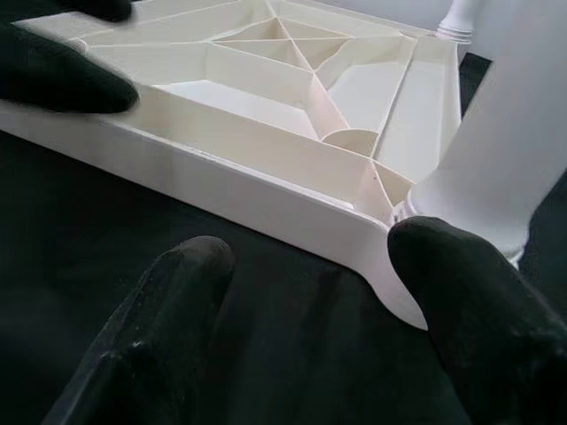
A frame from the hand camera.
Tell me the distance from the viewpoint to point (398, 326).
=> Estimated at 0.155 metres.
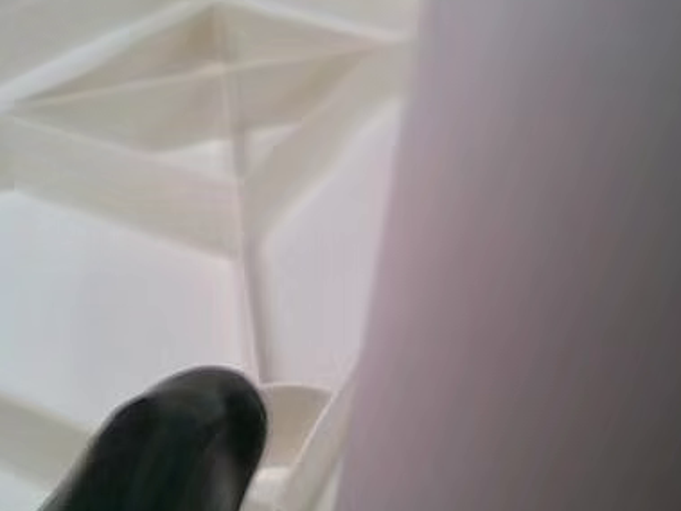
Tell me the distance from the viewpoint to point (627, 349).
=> Estimated at 0.052 metres.
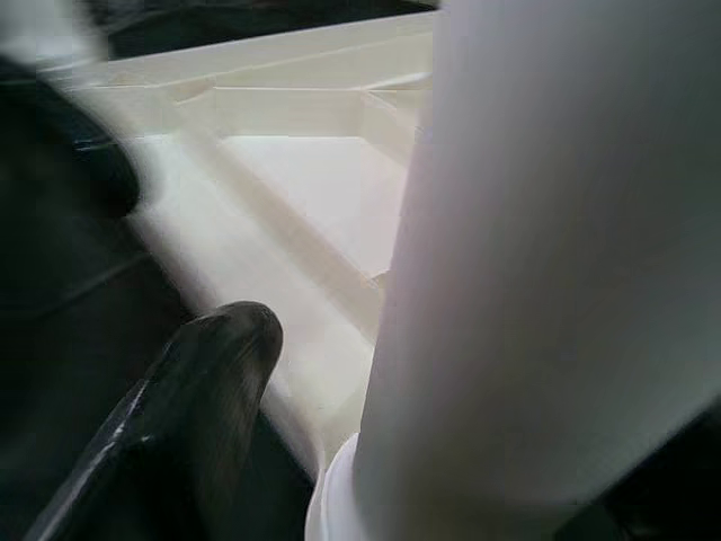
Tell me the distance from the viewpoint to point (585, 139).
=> Estimated at 0.045 metres.
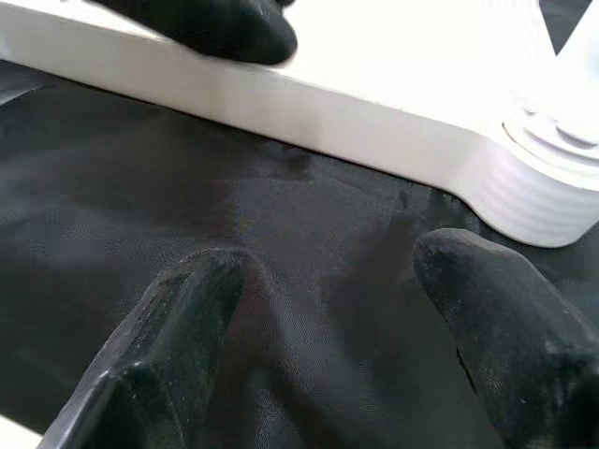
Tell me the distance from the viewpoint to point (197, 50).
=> Estimated at 0.128 metres.
